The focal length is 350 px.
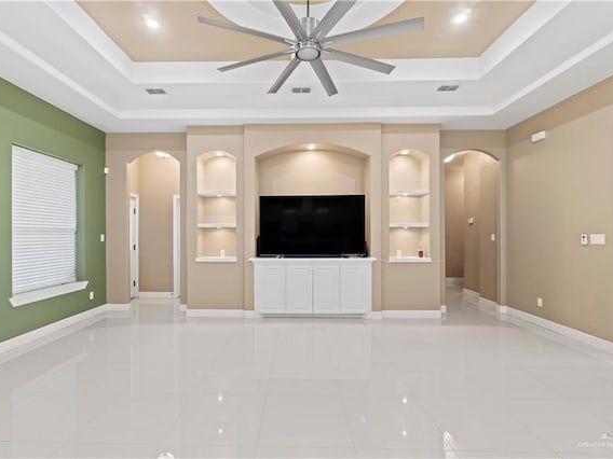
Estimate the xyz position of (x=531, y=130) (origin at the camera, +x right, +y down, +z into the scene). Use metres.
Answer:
(3.29, -1.45, 5.29)

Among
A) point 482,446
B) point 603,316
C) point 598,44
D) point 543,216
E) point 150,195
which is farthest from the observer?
point 150,195

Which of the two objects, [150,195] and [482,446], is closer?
[482,446]

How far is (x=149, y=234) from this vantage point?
7161mm

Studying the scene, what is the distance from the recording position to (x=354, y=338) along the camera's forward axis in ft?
14.5

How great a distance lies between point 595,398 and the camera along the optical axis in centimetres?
285

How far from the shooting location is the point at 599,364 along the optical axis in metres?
3.58

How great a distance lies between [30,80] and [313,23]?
326 centimetres

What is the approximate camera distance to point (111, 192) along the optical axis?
5.94m

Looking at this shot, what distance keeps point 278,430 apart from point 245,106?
431 centimetres

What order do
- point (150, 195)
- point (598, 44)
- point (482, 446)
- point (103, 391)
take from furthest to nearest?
point (150, 195), point (598, 44), point (103, 391), point (482, 446)

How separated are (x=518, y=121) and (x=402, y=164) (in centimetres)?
180

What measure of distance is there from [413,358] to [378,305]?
71.3 inches

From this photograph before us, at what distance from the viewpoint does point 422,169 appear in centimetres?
592

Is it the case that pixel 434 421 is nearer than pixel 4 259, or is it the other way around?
pixel 434 421

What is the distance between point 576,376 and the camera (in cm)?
328

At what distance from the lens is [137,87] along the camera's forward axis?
4.56m

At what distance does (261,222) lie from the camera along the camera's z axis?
5.63 meters

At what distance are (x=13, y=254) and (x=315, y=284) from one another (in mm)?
3878

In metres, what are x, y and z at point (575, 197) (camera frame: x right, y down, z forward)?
(3.31, -0.39, 4.46)

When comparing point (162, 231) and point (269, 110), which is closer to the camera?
point (269, 110)

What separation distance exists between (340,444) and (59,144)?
5109 mm

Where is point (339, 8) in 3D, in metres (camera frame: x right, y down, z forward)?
(0.23, -1.58, 2.52)
